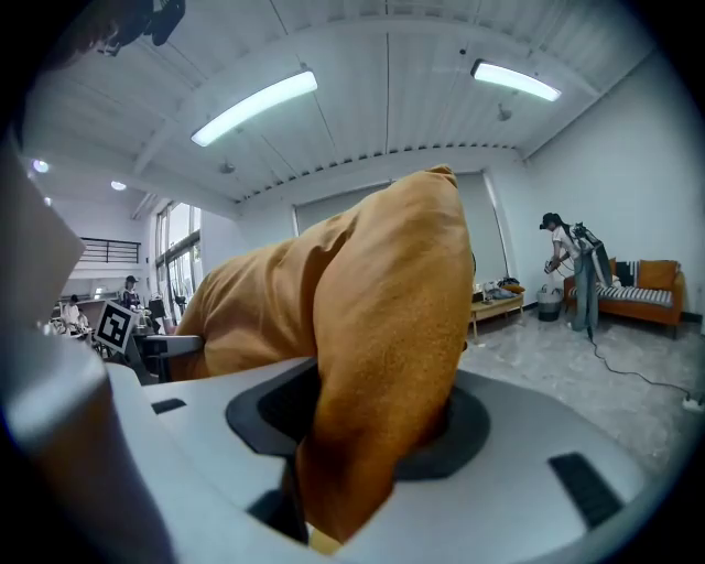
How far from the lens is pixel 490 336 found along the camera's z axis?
70.56 inches

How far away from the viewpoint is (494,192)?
2.164 metres

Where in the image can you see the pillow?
(379,354)

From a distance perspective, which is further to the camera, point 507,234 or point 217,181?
point 507,234

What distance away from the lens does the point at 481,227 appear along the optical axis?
7.683ft

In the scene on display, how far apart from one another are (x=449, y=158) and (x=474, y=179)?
2.119ft

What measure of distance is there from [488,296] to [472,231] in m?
1.117

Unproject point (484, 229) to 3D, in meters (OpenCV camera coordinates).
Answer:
(2.147, -0.827, 2.338)

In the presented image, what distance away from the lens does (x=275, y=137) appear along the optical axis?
4.894ft

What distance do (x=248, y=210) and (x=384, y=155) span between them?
103.97 inches

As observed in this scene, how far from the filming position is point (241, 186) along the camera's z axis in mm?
2225

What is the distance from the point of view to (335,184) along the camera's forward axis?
2501mm

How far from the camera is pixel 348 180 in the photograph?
2455mm

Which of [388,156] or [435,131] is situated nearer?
[435,131]

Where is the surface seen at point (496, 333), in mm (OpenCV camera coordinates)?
(1919, 753, 1826)

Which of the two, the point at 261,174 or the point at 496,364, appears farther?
the point at 261,174

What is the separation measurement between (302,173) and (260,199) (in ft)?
3.021

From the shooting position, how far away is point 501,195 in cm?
206.3
